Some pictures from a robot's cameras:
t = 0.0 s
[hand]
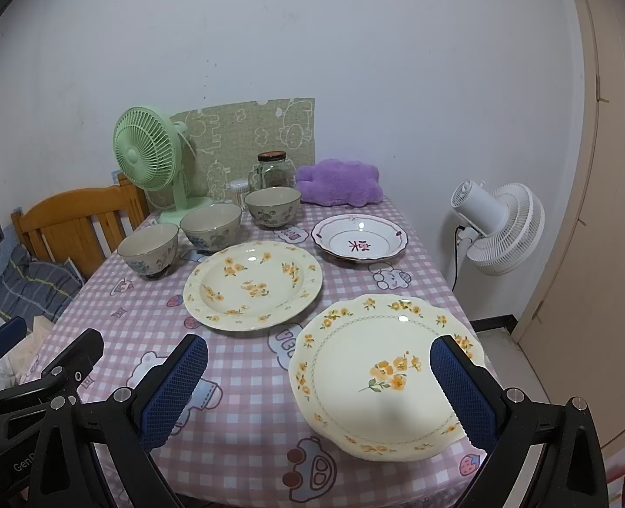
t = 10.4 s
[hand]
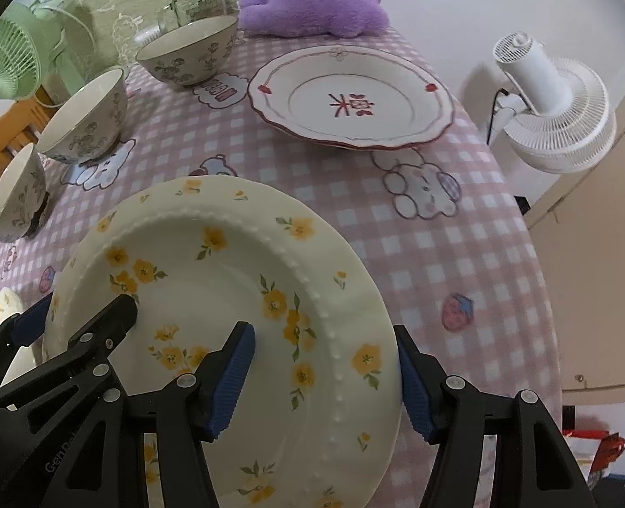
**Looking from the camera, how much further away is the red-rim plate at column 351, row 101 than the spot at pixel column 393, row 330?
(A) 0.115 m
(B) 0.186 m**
(A) 0.115 m

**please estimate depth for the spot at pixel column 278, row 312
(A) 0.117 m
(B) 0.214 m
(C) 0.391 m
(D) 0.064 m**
(A) 0.117 m

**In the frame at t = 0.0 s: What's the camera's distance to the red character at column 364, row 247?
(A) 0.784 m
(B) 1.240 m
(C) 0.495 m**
(C) 0.495 m

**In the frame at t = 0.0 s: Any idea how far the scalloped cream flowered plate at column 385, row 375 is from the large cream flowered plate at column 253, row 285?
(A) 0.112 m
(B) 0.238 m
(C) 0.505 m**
(B) 0.238 m

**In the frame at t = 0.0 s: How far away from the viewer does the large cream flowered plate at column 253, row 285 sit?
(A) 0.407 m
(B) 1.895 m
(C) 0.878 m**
(A) 0.407 m

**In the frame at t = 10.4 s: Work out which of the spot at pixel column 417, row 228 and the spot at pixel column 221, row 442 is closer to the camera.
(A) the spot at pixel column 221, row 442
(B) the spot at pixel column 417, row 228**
(A) the spot at pixel column 221, row 442

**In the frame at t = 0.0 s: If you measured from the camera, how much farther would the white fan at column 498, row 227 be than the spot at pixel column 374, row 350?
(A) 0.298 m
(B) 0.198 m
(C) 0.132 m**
(A) 0.298 m

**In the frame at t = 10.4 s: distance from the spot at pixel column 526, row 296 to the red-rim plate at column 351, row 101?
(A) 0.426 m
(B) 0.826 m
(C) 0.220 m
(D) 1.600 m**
(C) 0.220 m

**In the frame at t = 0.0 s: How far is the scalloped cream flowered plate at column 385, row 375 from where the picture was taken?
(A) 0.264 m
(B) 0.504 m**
(A) 0.264 m

